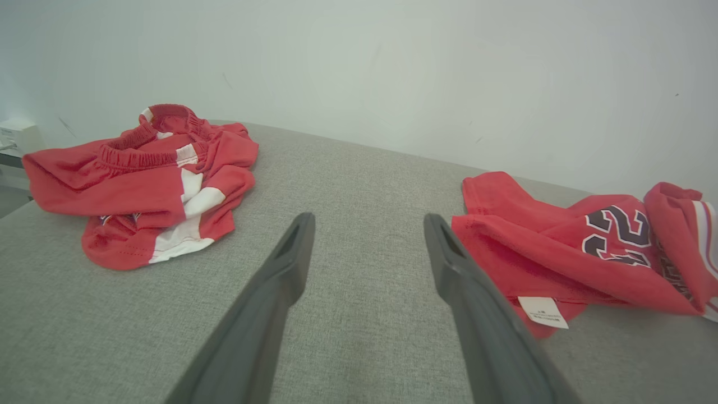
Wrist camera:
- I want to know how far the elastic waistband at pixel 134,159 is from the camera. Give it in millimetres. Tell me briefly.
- The distance from the camera to the elastic waistband at pixel 134,159 is 244 millimetres.
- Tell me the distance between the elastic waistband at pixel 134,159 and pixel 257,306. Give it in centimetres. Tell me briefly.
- The real-world distance between the elastic waistband at pixel 134,159 and pixel 257,306 is approximately 26.7 centimetres.
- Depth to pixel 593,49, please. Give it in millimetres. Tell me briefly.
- Pixel 593,49 sits 508 millimetres from the camera.
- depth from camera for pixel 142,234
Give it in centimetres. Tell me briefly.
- Pixel 142,234 sits 20.6 centimetres from the camera.
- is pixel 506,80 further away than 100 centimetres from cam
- No.
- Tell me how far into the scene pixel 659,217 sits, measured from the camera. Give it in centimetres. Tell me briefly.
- Along the camera's viewing axis, pixel 659,217 is 27.1 centimetres out.
